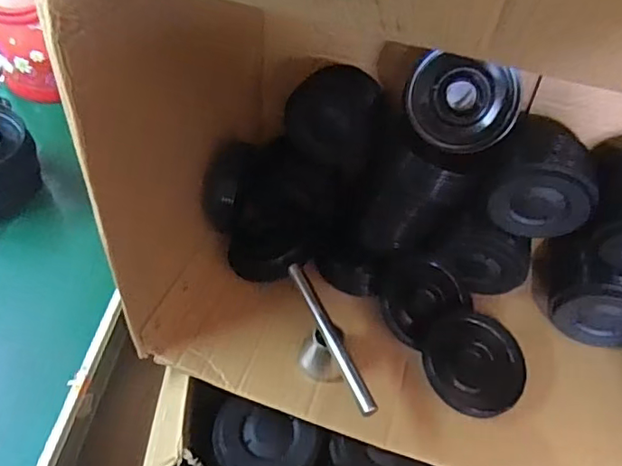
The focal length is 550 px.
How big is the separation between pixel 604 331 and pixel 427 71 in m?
0.388

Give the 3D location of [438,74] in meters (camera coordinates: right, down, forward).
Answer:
(0.145, -0.180, 0.629)

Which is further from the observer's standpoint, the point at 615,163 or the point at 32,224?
the point at 32,224

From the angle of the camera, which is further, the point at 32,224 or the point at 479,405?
the point at 32,224

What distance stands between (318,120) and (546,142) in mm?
283

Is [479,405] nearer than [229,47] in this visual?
Yes

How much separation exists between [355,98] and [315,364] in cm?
34.1

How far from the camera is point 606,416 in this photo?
62.1 centimetres

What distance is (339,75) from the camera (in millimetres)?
713

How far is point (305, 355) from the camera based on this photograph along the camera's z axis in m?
0.662

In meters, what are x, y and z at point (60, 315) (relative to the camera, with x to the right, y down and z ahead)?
(-0.302, 0.100, 0.670)

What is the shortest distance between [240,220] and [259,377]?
0.215 m

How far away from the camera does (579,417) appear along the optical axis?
2.055 feet

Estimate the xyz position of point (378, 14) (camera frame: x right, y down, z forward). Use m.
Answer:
(0.084, -0.271, 0.688)

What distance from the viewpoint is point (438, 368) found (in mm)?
660

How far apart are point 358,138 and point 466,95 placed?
164mm

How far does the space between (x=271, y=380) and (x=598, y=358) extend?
39.5 centimetres

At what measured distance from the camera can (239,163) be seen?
29.06 inches

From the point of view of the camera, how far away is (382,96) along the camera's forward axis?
713mm

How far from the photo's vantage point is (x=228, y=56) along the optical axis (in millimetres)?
746

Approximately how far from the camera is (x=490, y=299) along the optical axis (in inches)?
29.65
